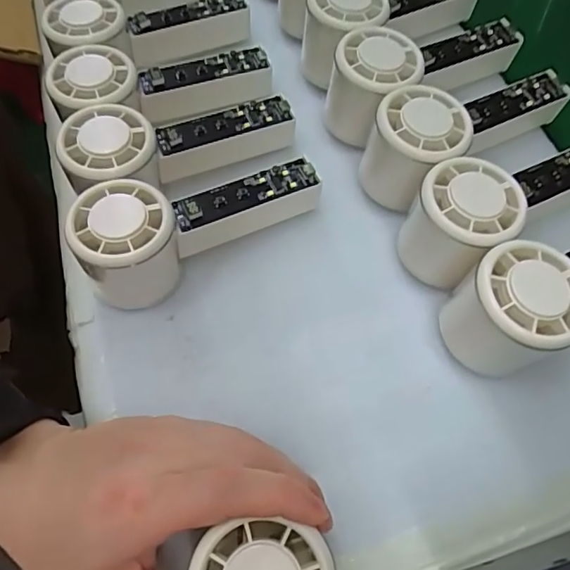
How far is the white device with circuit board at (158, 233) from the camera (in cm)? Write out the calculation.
Edges: (94, 289), (308, 161)
True size ≈ 15.6 cm
Size in pixels = √((308 − 94)² + (289 − 161)²) = 249 px
Focal length ≈ 520 px
Distance = focal length × true size ÷ size in pixels = 520 × 15.6 ÷ 249 = 32.6 cm
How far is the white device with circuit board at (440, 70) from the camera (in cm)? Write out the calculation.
Edges: (324, 123), (509, 22)
True size ≈ 14.6 cm
Size in pixels = √((509 − 324)² + (123 − 22)²) = 211 px
Distance = focal length × true size ÷ size in pixels = 520 × 14.6 ÷ 211 = 36.0 cm
